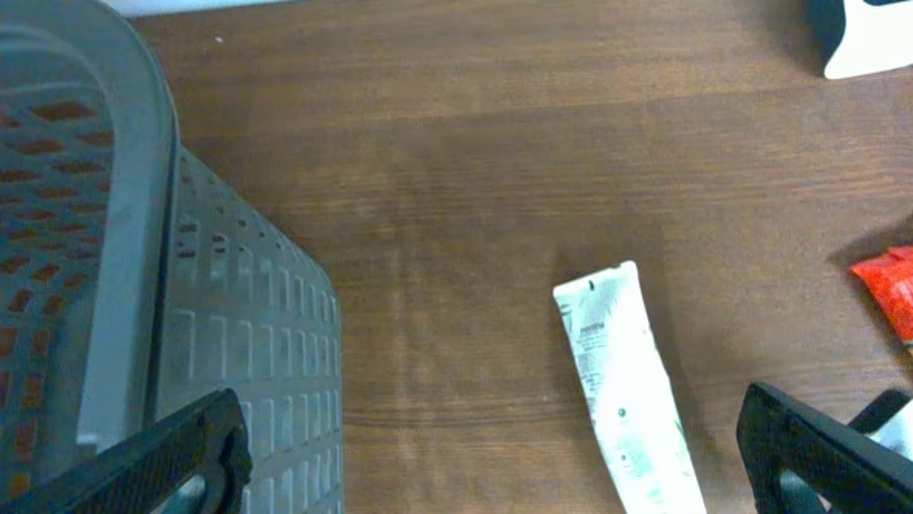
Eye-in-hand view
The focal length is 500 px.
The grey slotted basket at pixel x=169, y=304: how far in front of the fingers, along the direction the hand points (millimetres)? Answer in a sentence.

The along-axis distance from the fingertips to the grey slotted basket at pixel x=169, y=304 works out to 54 mm.

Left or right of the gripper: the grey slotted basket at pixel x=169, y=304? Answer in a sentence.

The grey slotted basket at pixel x=169, y=304 lies to the gripper's left.

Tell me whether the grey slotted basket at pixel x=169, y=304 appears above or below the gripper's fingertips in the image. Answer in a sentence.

In the image, the grey slotted basket at pixel x=169, y=304 is above the gripper's fingertips.

